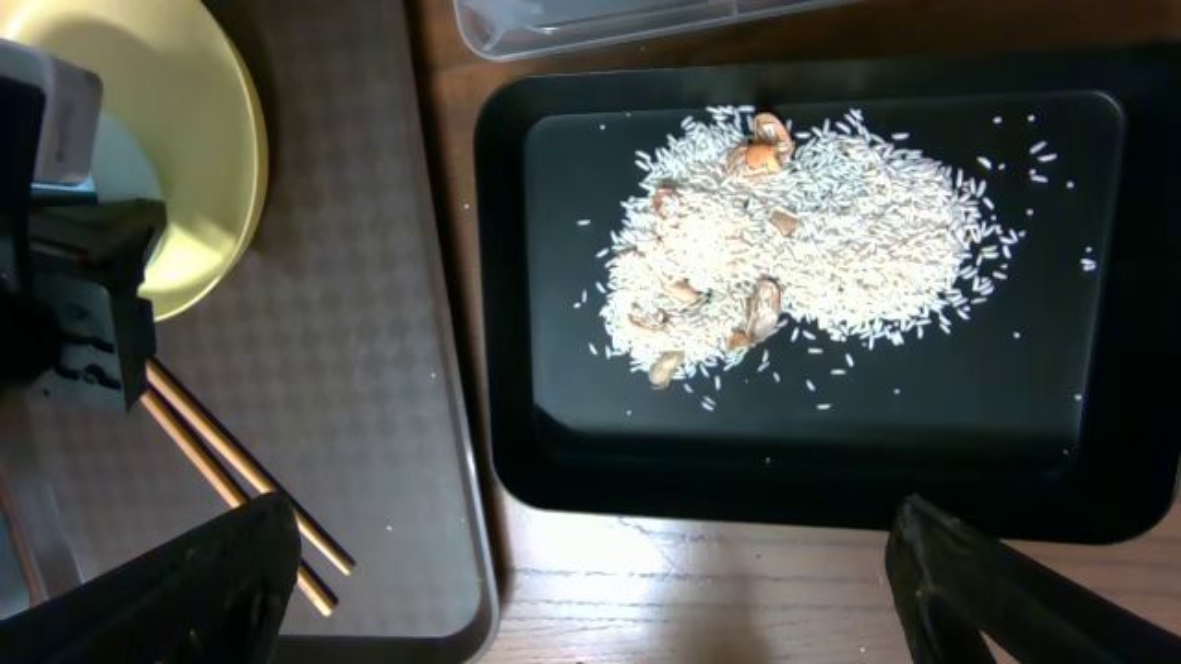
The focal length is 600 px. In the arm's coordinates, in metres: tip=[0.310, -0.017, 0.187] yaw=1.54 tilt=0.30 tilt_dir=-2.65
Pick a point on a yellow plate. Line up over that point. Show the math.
Yellow plate: at (154, 45)
Where the gripper would land: (650, 335)
Offset right in the picture ≈ -0.248 m
Offset up in the picture ≈ 0.139 m
Picture right, in the arm's axes = (cos(yaw), sin(yaw)) = (cos(1.54), sin(1.54)) = (0.031, 1.000)
Picture up, in the arm's axes = (-sin(yaw), cos(yaw)) = (-1.000, 0.031)
Move = offset right * picture right + offset up * picture up = -0.248 * (0.031, 1.000) + 0.139 * (-1.000, 0.031) = (-0.147, -0.244) m
New position = tip + move = (0.310, -0.017) + (-0.147, -0.244) = (0.163, -0.261) m
Distance to move = sqrt((-0.147)^2 + (-0.244)^2) = 0.285 m
Lined up before moving (within 0.02 m)? 0.285 >= 0.02, so no
